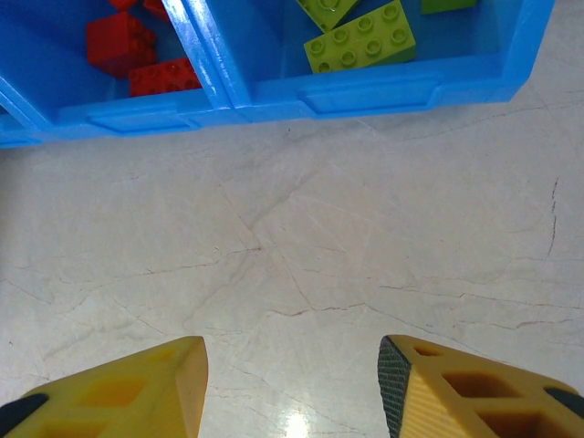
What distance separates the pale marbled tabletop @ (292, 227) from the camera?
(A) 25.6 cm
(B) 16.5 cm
A
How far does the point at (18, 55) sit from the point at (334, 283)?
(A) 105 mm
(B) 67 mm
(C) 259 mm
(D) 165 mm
C
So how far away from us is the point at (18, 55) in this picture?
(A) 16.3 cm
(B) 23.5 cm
B
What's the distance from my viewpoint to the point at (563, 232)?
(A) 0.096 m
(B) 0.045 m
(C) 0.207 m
C
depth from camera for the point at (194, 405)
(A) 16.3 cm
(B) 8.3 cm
B
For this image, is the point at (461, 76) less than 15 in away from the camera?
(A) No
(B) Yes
B
